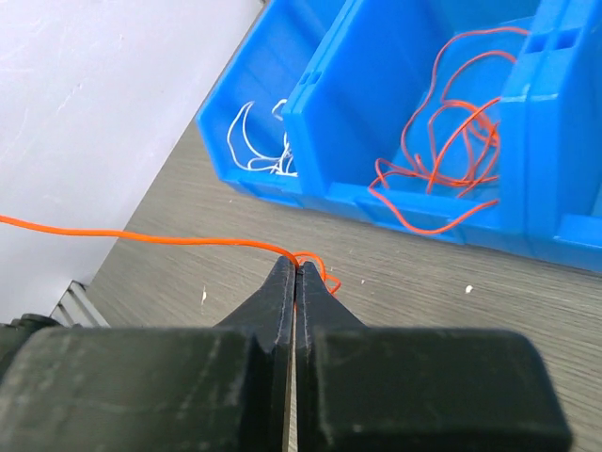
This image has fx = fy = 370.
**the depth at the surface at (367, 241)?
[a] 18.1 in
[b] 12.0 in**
b

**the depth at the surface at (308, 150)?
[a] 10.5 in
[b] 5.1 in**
a

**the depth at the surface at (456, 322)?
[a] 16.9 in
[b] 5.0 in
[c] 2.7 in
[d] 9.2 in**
d

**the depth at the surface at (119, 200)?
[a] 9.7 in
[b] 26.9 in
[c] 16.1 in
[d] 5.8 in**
b

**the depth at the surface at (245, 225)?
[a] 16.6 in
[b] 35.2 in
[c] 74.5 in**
a

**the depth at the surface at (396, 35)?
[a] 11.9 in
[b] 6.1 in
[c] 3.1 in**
a

